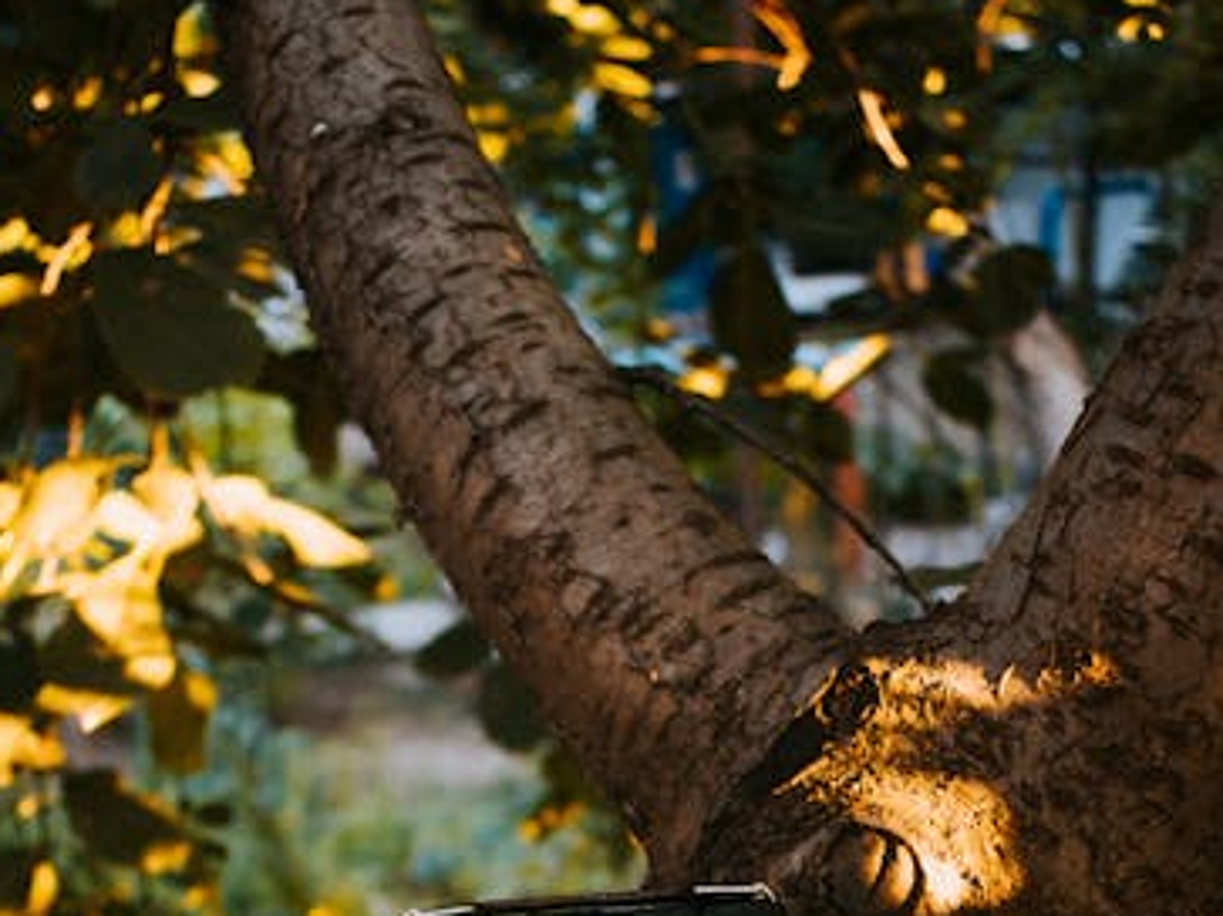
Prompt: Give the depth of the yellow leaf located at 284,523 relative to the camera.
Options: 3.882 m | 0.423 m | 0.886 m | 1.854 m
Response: 0.886 m

